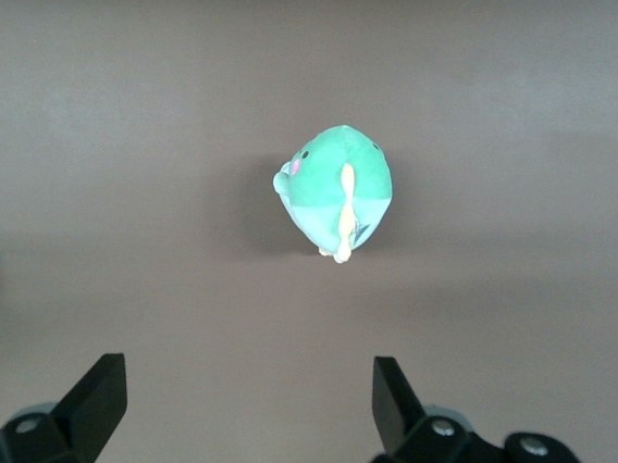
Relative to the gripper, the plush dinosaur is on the right.
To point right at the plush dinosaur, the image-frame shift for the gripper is up.
